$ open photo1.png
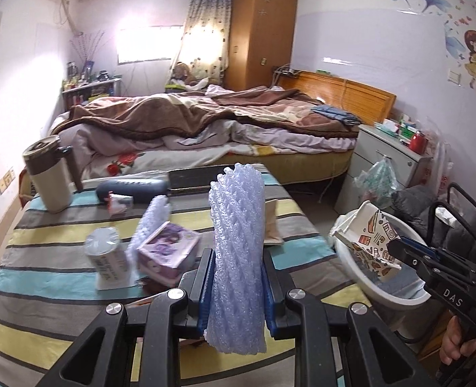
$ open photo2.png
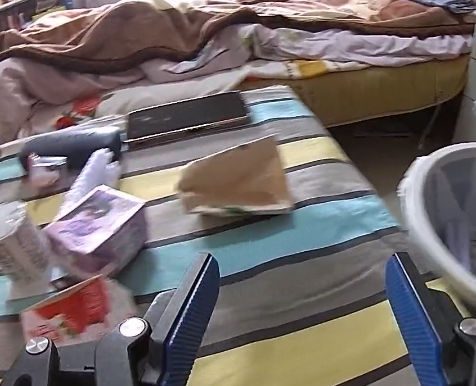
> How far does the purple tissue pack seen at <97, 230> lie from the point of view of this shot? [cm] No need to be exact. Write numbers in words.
Twenty-three centimetres
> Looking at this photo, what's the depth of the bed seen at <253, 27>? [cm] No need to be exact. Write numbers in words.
Eighty-two centimetres
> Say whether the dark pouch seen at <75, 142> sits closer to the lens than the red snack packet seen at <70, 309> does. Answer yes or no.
No
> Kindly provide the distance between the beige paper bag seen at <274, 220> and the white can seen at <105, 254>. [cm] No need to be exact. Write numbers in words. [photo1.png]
Twenty-three centimetres
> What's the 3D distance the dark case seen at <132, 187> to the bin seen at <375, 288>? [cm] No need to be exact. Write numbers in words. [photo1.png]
Forty-three centimetres
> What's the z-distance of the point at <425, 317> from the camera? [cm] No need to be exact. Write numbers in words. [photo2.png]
Eight centimetres
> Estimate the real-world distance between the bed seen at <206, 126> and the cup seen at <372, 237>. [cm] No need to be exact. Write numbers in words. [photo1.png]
Eighty centimetres
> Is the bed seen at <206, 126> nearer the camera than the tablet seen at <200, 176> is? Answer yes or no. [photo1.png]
No
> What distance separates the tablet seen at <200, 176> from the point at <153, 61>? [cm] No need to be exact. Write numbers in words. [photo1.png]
Two hundred sixty-five centimetres
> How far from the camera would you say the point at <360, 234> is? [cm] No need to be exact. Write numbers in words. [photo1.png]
Nineteen centimetres
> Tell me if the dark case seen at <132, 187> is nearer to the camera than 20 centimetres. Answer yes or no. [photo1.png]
No
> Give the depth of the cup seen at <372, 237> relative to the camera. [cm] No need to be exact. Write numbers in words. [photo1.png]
Eighteen centimetres
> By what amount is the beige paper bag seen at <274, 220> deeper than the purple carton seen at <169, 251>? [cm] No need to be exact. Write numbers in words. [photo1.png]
Nine centimetres
